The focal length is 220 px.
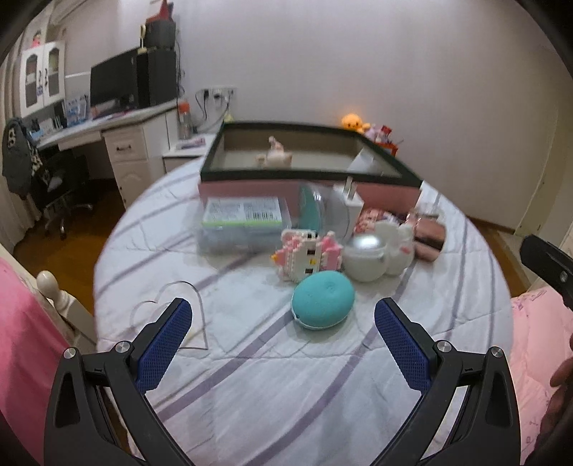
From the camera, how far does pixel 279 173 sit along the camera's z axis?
215 millimetres

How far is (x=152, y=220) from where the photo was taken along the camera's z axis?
22.3cm

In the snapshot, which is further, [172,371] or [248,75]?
[248,75]

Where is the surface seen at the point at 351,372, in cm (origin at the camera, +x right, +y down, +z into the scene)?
(4.7, 9.0, 12.1)

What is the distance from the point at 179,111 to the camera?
44.60 inches

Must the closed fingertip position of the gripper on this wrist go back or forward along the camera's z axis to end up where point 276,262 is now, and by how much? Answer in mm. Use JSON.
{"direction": "forward", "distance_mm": 44}

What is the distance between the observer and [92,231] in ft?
3.776

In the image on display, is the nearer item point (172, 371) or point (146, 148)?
point (172, 371)

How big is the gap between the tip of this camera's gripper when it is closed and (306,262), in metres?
0.045

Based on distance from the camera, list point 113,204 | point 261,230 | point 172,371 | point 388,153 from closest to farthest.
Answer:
1. point 172,371
2. point 261,230
3. point 388,153
4. point 113,204

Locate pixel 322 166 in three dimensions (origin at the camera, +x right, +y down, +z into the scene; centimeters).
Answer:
(7.1, -11.9, 36.3)

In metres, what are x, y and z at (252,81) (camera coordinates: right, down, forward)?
(-0.177, -0.967, 1.131)

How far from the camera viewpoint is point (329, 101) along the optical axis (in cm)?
119.5

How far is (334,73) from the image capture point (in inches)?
42.08

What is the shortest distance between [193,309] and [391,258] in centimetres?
16.5

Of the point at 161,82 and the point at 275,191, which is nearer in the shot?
the point at 275,191

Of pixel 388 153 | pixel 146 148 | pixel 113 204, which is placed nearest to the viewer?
pixel 388 153

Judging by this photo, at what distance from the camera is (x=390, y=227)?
176mm

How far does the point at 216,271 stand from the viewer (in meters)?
0.179

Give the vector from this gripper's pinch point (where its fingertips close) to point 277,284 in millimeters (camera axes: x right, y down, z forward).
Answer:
(-2, 4, 45)

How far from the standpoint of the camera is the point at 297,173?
217 mm

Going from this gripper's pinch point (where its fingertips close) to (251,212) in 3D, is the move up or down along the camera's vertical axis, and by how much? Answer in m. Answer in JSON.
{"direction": "up", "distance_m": 0.056}

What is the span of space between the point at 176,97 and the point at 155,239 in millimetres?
1399

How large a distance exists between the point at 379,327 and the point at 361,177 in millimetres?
178

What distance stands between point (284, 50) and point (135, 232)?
1378mm

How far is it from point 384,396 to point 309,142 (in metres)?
0.425

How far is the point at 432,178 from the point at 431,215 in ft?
5.351
